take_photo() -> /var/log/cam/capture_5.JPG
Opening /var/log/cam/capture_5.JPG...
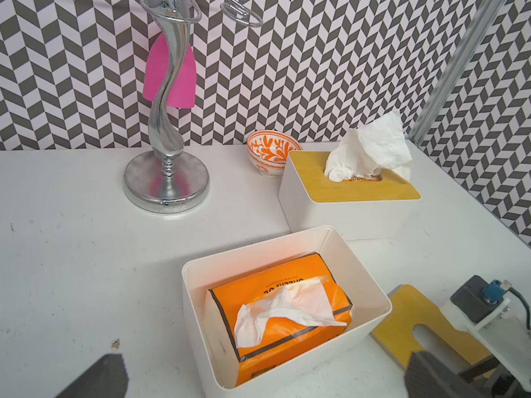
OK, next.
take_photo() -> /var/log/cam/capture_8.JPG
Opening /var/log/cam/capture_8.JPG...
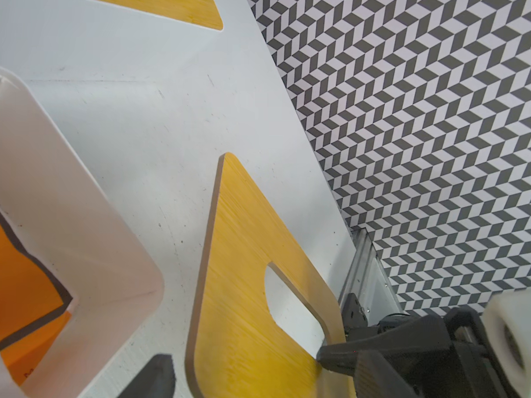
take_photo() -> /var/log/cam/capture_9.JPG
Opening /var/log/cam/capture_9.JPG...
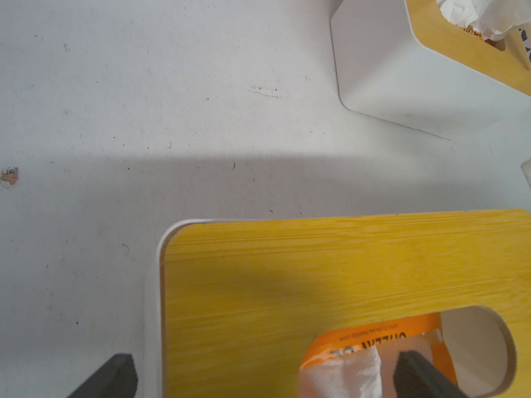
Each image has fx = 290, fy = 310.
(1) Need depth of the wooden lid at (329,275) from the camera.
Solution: The wooden lid at (329,275) appears at a camera distance of 13.3 cm.
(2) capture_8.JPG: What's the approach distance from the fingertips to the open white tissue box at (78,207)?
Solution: Projected onto the approach axis, the distance from the fingertips to the open white tissue box at (78,207) comes to 7.8 cm.
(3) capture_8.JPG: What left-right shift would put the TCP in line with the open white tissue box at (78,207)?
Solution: The side offset from the fingertips to the open white tissue box at (78,207) works out to 9.6 cm to the left.
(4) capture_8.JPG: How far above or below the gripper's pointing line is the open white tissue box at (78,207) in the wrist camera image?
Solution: The TCP, moving up or down in the tool frame to center on the open white tissue box at (78,207), needs to go 0.9 cm up.
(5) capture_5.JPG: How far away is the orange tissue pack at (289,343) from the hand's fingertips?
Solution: From the end effector fingertips to the orange tissue pack at (289,343) it is 23.6 cm.
